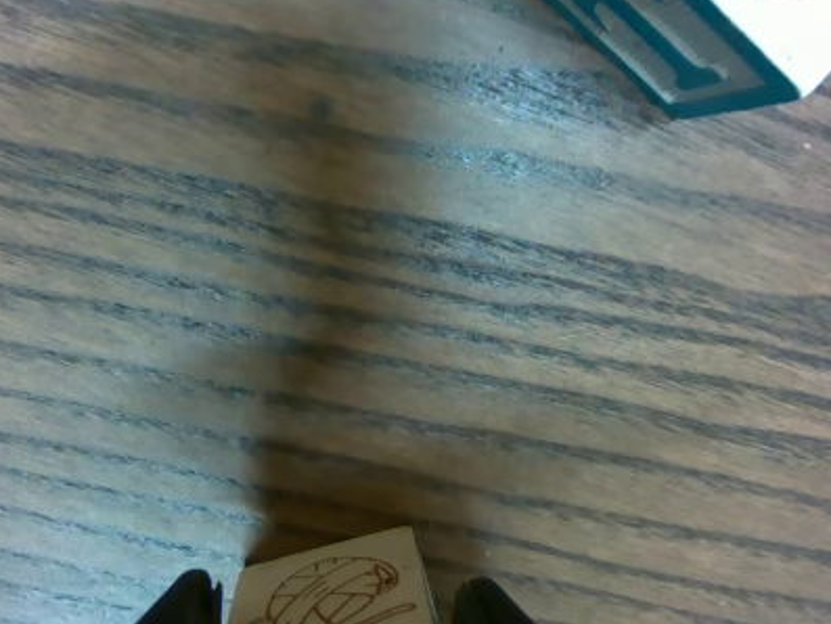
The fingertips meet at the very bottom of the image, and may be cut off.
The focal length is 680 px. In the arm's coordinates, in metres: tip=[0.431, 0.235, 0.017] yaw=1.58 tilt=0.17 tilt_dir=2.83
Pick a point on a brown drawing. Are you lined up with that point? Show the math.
Brown drawing: at (327, 595)
Where the gripper would land: (354, 610)
Offset right in the picture ≈ -0.004 m
Offset up in the picture ≈ 0.001 m
Picture right, in the arm's axes = (cos(yaw), sin(yaw)) = (cos(1.58), sin(1.58)) = (-0.009, 1.000)
Picture up, in the arm's axes = (-sin(yaw), cos(yaw)) = (-1.000, -0.009)
Move = offset right · picture right + offset up · picture up = -0.004 · (-0.009, 1.000) + 0.001 · (-1.000, -0.009) = (-0.001, -0.004) m
Goal = tip + move = (0.431, 0.235) + (-0.001, -0.004) = (0.430, 0.231) m
Length of the move = √((-0.001)² + (-0.004)²) = 0.004 m
Lined up (within 0.02 m)? 0.004 < 0.02, so yes
